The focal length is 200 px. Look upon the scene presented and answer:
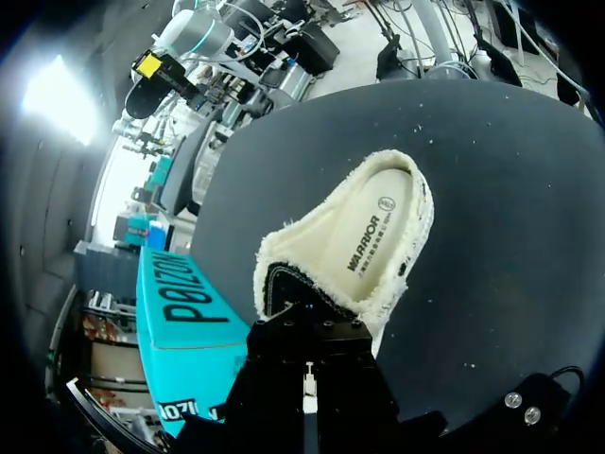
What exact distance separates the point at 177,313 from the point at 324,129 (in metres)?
0.345

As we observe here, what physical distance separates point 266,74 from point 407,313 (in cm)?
206.1

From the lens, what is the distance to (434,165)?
161 mm

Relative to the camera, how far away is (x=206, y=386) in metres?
0.188

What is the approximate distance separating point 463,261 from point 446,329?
59mm

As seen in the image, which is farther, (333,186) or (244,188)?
(244,188)

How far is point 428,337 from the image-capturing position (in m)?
0.132

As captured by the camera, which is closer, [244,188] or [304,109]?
[304,109]

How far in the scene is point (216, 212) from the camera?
448 millimetres

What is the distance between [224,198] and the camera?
43.3 centimetres

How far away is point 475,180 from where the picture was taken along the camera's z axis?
0.432ft

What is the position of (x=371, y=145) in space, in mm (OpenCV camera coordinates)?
(76, -104, 214)

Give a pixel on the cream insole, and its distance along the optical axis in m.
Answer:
[369,237], 0.129 m

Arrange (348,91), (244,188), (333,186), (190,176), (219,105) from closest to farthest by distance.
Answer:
(333,186)
(348,91)
(244,188)
(190,176)
(219,105)

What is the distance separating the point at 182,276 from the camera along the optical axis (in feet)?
1.153

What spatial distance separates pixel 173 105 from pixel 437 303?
3.392 metres

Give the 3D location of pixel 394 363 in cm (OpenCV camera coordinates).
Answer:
(8.0, 12.1, 14.2)

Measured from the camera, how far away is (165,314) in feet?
0.659
